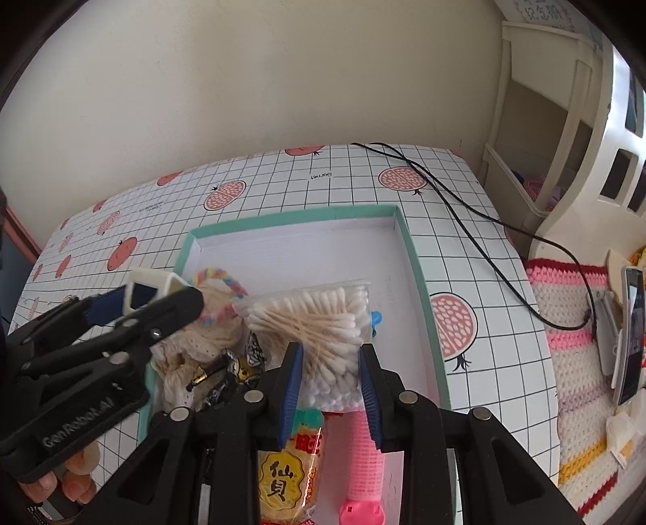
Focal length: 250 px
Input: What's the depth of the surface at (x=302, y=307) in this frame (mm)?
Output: 136 mm
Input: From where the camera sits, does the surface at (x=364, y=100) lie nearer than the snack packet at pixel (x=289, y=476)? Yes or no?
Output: No
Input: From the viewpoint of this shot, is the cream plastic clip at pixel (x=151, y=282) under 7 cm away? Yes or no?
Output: No
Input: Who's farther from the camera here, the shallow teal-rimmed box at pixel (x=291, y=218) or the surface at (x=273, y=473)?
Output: The shallow teal-rimmed box at pixel (x=291, y=218)
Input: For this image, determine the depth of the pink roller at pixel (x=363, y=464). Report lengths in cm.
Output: 12.0 cm
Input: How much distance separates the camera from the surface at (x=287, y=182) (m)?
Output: 0.326 m
